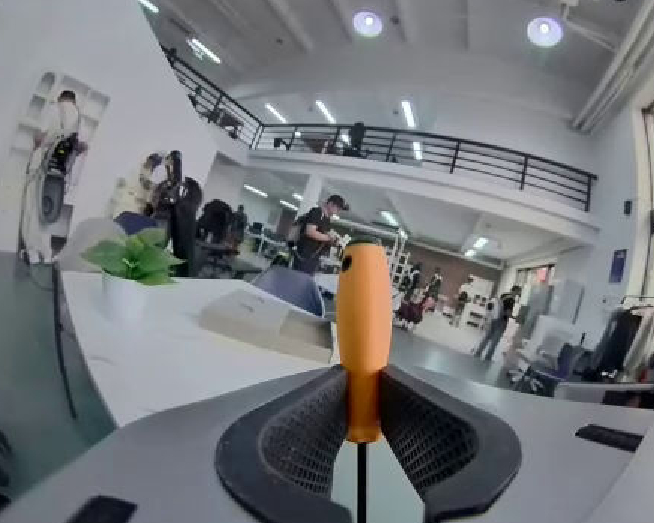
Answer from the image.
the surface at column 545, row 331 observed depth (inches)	100.1
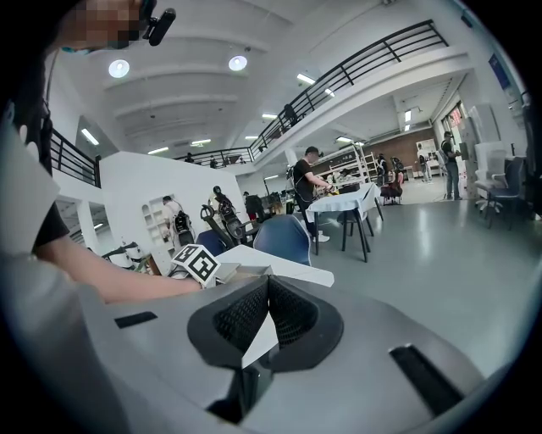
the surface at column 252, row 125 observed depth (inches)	243.1
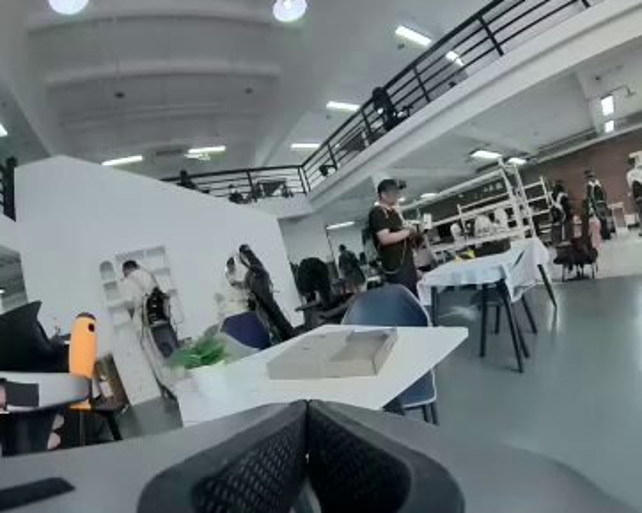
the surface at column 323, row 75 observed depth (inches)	226.9
